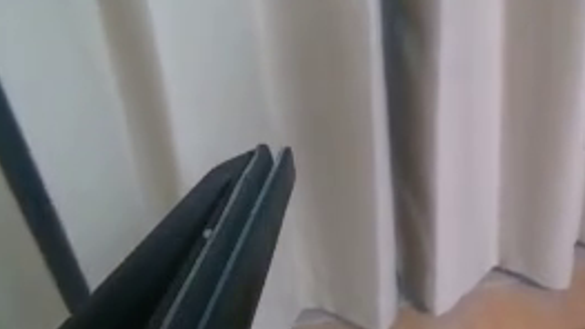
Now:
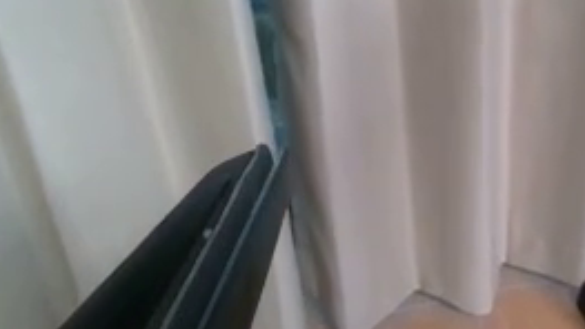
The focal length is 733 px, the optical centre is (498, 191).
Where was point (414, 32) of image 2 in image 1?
[519, 14]
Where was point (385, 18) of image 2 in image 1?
[494, 1]
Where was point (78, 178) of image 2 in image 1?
[204, 155]
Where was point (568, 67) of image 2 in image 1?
out of view
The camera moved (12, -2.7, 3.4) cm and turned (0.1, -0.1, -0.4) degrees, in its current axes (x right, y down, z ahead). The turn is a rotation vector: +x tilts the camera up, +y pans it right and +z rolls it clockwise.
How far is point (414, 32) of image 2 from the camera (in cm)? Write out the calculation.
Same point in image 1: (519, 14)
Lens distortion: small
Without the rotation = (519, 14) rotated by (-0.1, 0.1, 0.4) degrees = (522, 15)
Parallax in x = 522 - 414 = 108 px
Pixels from centre = 522 - 498 = 24 px
Depth = (focal length * move right - pixels from centre * move ahead) / parallax = (733 * 12 - 24 * 3.4) / 108 = (8796 - 81.6) / 108 = 8714.4 / 108 = 80.7 cm
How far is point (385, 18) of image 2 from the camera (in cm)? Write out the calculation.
Same point in image 1: (494, 1)
Lens distortion: small
Without the rotation = (494, 1) rotated by (-0.1, 0.1, 0.4) degrees = (497, 2)
Parallax in x = 497 - 385 = 112 px
Pixels from centre = 497 - 498 = -1 px
Depth = (focal length * move right - pixels from centre * move ahead) / parallax = (733 * 12 - (-1) * 3.4) / 112 = (8796 - (-3.4)) / 112 = 8799.4 / 112 = 78.6 cm
